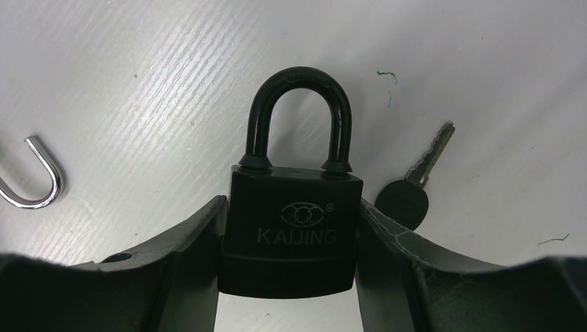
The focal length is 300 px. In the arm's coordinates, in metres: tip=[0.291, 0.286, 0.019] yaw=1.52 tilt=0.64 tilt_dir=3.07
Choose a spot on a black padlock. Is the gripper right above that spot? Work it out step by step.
Black padlock: pixel (291, 232)
Spot straight below the gripper: (288, 200)
Offset right in the picture ≈ 0.000 m
Offset up in the picture ≈ 0.002 m
Picture right, in the arm's axes = (cos(yaw), sin(yaw)) = (cos(1.52), sin(1.52)) = (0.051, 0.999)
Picture up, in the arm's axes = (-sin(yaw), cos(yaw)) = (-0.999, 0.051)
Move = offset right × picture right + offset up × picture up = 0.000 × (0.051, 0.999) + 0.002 × (-0.999, 0.051) = (-0.002, 0.000) m
Target = tip + move = (0.291, 0.286) + (-0.002, 0.000) = (0.289, 0.286) m
Length of the move = √((-0.002)² + 0.000²) = 0.002 m
Lined up (within 0.02 m)? 0.002 < 0.02, so yes
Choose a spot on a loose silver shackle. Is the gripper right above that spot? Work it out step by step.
Loose silver shackle: pixel (57, 181)
Spot straight below the gripper: (288, 200)
Offset right in the picture ≈ -0.121 m
Offset up in the picture ≈ 0.007 m
Picture right, in the arm's axes = (cos(yaw), sin(yaw)) = (cos(1.52), sin(1.52)) = (0.051, 0.999)
Picture up, in the arm's axes = (-sin(yaw), cos(yaw)) = (-0.999, 0.051)
Move = offset right × picture right + offset up × picture up = -0.121 × (0.051, 0.999) + 0.007 × (-0.999, 0.051) = (-0.013, -0.121) m
Target = tip + move = (0.291, 0.286) + (-0.013, -0.121) = (0.278, 0.165) m
Length of the move = √((-0.013)² + (-0.121)²) = 0.122 m
Lined up (within 0.02 m)? 0.122 ≥ 0.02, so no
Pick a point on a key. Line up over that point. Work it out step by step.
Key: pixel (409, 197)
Spot straight below the gripper: (288, 200)
Offset right in the picture ≈ 0.064 m
Offset up in the picture ≈ -0.002 m
Picture right, in the arm's axes = (cos(yaw), sin(yaw)) = (cos(1.52), sin(1.52)) = (0.051, 0.999)
Picture up, in the arm's axes = (-sin(yaw), cos(yaw)) = (-0.999, 0.051)
Move = offset right × picture right + offset up × picture up = 0.064 × (0.051, 0.999) + (-0.002) × (-0.999, 0.051) = (0.005, 0.064) m
Target = tip + move = (0.291, 0.286) + (0.005, 0.064) = (0.296, 0.350) m
Length of the move = √(0.005² + 0.064²) = 0.064 m
Lined up to begin with (within 0.02 m)? 0.064 ≥ 0.02, so no
